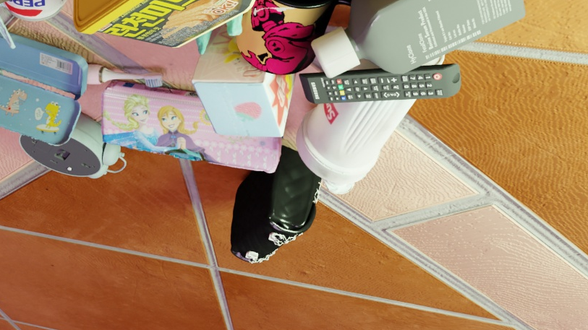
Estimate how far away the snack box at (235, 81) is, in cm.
69.5
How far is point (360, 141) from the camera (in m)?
0.655
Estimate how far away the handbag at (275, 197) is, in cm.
89.0
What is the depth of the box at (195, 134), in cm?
84.1
